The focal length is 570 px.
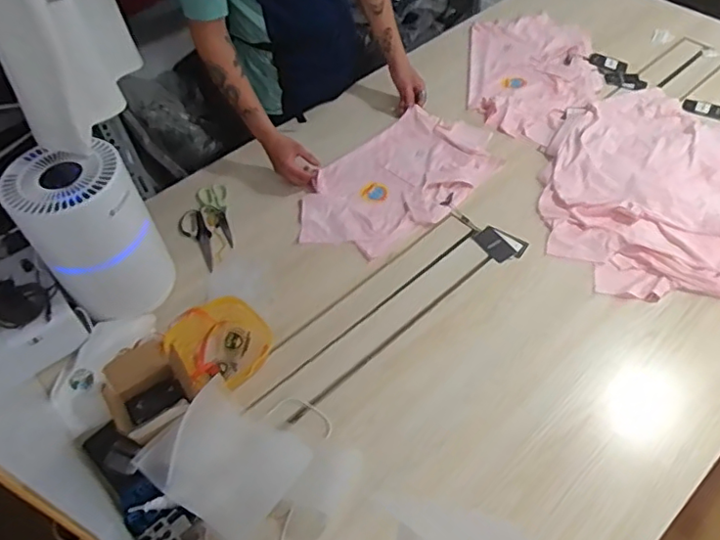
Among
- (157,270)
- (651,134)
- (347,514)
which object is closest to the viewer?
(347,514)

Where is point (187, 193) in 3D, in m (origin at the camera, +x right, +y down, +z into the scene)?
(-0.400, -0.178, 1.344)

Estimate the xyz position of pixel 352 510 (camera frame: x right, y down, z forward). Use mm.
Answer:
(-11, 371, 887)

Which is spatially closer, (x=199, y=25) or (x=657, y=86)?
(x=199, y=25)

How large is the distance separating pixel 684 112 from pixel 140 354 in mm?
1390

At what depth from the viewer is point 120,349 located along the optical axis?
3.585 feet

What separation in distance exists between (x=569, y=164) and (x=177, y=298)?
3.039 ft

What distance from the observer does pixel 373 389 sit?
1.029 meters

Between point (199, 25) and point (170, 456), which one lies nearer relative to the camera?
point (170, 456)

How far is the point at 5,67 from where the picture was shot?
962 millimetres

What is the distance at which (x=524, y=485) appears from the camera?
87.9 centimetres

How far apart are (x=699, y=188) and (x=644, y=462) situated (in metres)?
0.670

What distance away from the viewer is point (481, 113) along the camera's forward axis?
58.14 inches

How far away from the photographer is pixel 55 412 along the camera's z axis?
3.417 feet

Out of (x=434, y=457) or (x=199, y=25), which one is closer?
(x=434, y=457)

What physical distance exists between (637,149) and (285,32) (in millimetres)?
870

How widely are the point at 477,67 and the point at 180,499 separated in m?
1.331

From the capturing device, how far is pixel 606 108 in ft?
4.807

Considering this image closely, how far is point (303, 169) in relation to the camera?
1332mm

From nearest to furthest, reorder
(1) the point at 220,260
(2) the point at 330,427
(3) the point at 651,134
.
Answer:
(2) the point at 330,427
(1) the point at 220,260
(3) the point at 651,134

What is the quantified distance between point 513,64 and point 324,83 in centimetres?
56.1

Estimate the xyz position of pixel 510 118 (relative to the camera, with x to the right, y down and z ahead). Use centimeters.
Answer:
(38.6, -38.8, 146.3)

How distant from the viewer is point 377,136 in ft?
4.825
